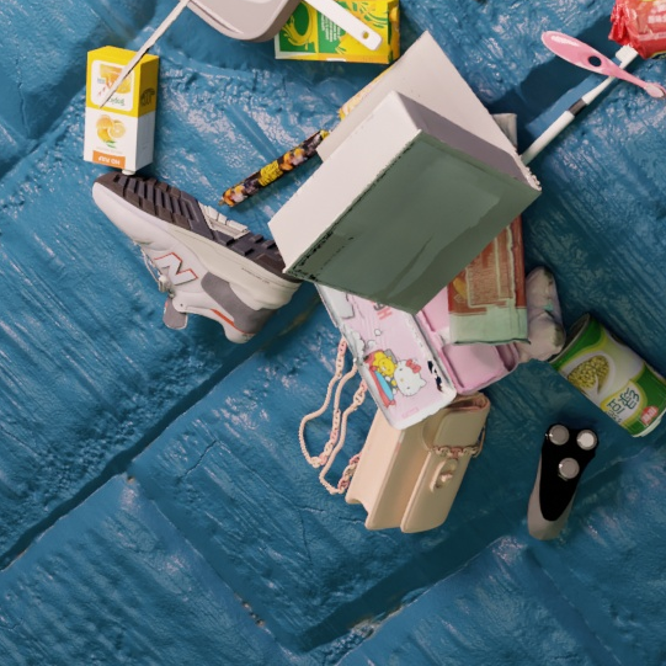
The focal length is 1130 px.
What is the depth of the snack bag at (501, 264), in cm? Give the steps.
Opposite edges: (495, 114), (502, 344)
True span ≈ 22.3 cm
Span in pixels = √((502 − 495)² + (344 − 114)²) = 230 px
Distance = focal length × true span / span in pixels = 1130 × 22.3 / 230 = 109.6 cm
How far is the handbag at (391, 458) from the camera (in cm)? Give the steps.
Opposite edges: (301, 417), (462, 479)
True span ≈ 18.7 cm
Span in pixels = √((462 − 301)² + (479 − 417)²) = 173 px
Distance = focal length × true span / span in pixels = 1130 × 18.7 / 173 = 122.1 cm
